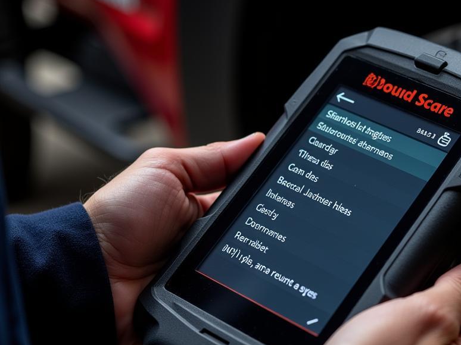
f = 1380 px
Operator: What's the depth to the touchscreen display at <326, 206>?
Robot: That's 63.9 centimeters.
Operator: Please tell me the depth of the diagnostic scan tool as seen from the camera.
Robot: 63.5 centimeters from the camera.
